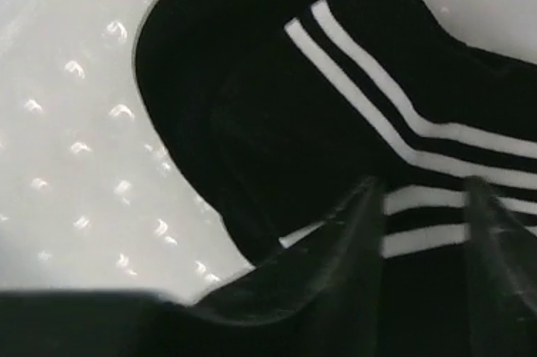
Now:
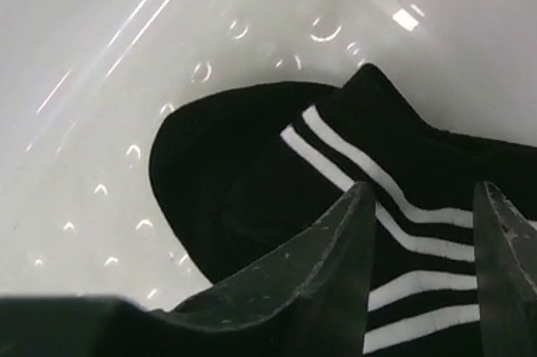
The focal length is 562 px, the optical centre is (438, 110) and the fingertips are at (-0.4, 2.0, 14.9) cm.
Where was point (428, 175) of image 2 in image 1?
[439, 88]
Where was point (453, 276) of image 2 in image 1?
[452, 193]
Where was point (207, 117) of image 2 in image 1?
[206, 2]
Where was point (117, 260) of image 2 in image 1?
[87, 147]
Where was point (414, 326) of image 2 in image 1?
[410, 240]
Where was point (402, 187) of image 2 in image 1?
[410, 98]
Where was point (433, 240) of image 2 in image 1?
[437, 156]
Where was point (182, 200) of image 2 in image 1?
[166, 90]
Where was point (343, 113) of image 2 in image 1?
[357, 13]
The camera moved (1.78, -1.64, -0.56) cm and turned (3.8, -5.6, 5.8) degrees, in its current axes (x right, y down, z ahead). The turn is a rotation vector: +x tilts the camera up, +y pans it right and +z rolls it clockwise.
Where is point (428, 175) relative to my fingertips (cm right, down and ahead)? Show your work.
In image 1: (439, 88)
Lens distortion: small
Corrected for the turn = (439, 88) rotated by (-3.8, 5.6, -5.8) degrees = (494, 122)
Shift in x = 494 - 428 = 66 px
Pixels from centre = 494 - 438 = 56 px
Depth = (focal length * move right - pixels from centre * move ahead) / shift = (562 * 1.78 - 56 * (-0.56)) / 66 = (1000.36 - (-31.36)) / 66 = 1031.72 / 66 = 15.6 cm
Right of the camera = (x - centre x) * depth / focal length = (428 - 438) * 15.6 / 562 = -0.3 cm
Down from the camera = (y - centre y) * depth / focal length = (175 - 110) * 15.6 / 562 = 1.8 cm
From the fingertips = (right, down, depth) - fingertips = (-0.3, 1.8, 15.6) - (-0.4, 2.0, 14.9) = (0.1, -0.2, 0.7) cm
If I closed now, would that point be between the fingertips? maybe
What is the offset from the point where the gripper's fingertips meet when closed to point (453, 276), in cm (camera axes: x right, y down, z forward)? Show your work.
In image 1: (452, 193)
Lens distortion: small
Corrected for the turn = (452, 193) rotated by (-3.8, 5.6, -5.8) degrees = (518, 228)
Shift in x = 518 - 453 = 65 px
Pixels from centre = 518 - 438 = 80 px
Depth = (focal length * move right - pixels from centre * move ahead) / shift = (562 * 1.78 - 80 * (-0.56)) / 65 = (1000.36 - (-44.8)) / 65 = 1045.16 / 65 = 16.1 cm
Right of the camera = (x - centre x) * depth / focal length = (453 - 438) * 16.1 / 562 = 0.4 cm
Down from the camera = (y - centre y) * depth / focal length = (276 - 110) * 16.1 / 562 = 4.8 cm
From the fingertips = (right, down, depth) - fingertips = (0.4, 4.8, 16.1) - (-0.4, 2.0, 14.9) = (0.8, 2.8, 1.2) cm
If I closed now, would that point be between the fingertips? no
